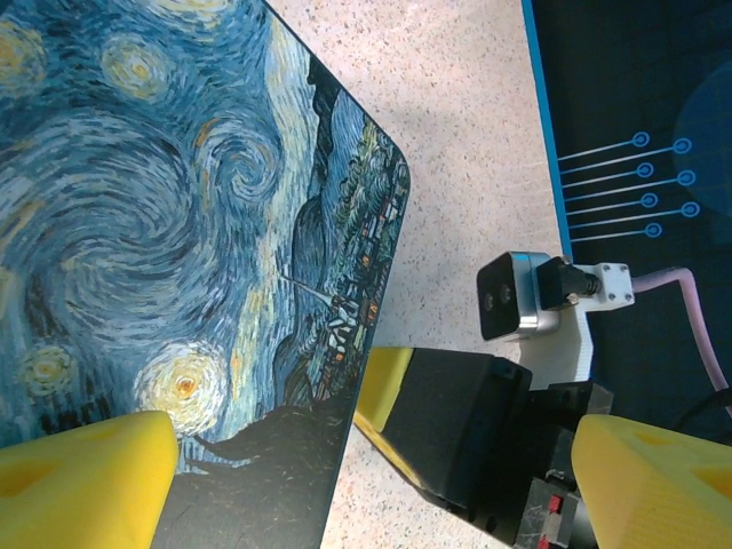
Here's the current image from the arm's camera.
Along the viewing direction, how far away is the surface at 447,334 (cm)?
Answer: 33.5 cm
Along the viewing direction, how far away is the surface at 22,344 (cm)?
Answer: 8.3 cm
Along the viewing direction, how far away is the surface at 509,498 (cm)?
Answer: 16.0 cm
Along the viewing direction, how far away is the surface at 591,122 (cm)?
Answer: 56.2 cm
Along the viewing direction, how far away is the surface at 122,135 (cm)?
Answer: 9.9 cm
